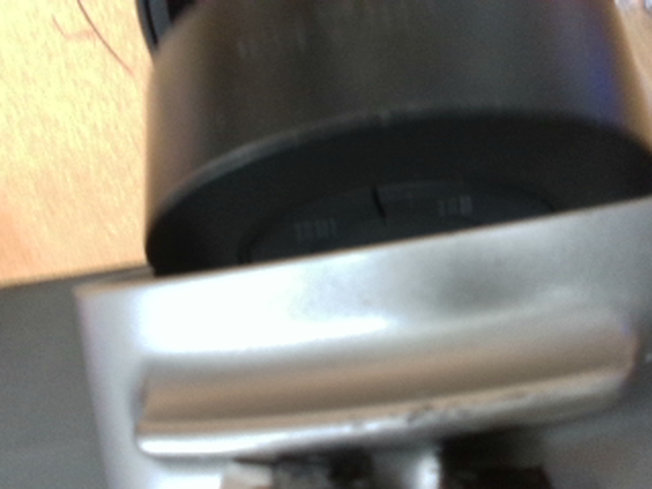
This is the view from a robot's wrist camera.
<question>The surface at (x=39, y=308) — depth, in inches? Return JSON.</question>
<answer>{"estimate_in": 24.1}</answer>
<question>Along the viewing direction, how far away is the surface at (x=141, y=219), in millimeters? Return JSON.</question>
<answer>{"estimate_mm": 586}</answer>
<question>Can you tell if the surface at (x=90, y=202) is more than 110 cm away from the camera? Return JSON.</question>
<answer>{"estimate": false}</answer>
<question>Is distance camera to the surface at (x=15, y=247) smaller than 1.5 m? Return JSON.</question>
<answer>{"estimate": true}</answer>
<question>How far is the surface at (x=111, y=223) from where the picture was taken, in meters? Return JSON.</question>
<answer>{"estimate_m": 0.590}</answer>
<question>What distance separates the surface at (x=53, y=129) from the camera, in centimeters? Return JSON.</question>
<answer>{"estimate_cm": 51.6}</answer>
